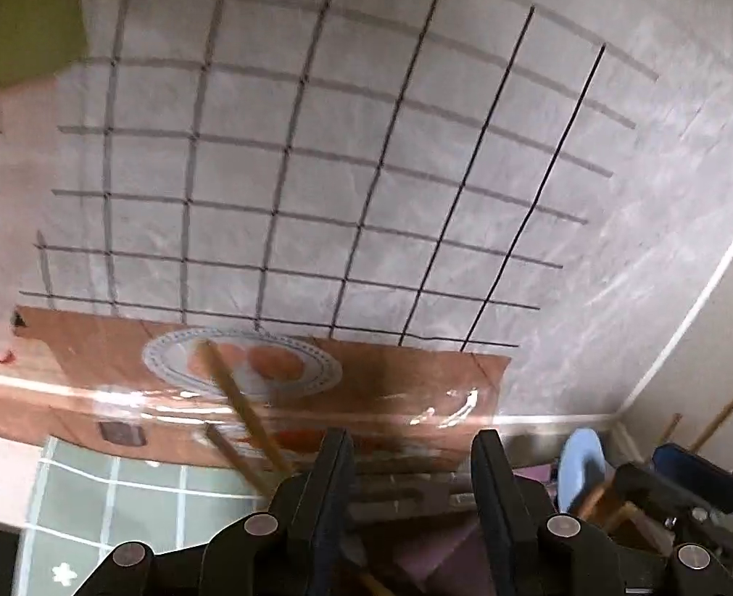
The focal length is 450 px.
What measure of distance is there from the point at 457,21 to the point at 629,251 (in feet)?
0.564

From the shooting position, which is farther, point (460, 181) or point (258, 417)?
point (258, 417)

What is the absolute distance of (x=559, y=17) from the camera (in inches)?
6.03

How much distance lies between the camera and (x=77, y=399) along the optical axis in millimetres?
235

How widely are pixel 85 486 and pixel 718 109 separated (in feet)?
1.484

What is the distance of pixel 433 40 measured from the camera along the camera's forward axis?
0.158m

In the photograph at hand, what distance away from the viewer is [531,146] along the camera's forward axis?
19.1cm

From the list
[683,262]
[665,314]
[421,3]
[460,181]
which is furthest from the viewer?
[665,314]

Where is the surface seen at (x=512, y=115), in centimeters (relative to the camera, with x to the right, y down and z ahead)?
(6.4, -8.3, 18.2)

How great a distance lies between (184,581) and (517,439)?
0.990ft

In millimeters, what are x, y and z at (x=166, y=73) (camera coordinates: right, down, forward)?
(-82, -90, 151)

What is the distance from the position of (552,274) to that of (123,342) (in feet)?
0.810

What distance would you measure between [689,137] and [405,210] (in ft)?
0.560

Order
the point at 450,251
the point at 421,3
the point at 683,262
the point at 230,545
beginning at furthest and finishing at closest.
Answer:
the point at 683,262 > the point at 450,251 > the point at 421,3 > the point at 230,545

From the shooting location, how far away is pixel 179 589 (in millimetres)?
62

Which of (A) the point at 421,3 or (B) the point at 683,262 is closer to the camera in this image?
(A) the point at 421,3

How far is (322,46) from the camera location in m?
0.155

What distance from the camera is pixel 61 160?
161mm

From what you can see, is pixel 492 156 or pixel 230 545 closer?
pixel 230 545

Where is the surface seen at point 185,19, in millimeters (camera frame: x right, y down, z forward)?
(-72, -108, 139)

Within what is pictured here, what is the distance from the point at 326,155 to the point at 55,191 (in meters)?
0.130

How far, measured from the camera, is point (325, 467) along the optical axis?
0.095m

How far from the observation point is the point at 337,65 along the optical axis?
0.161 meters
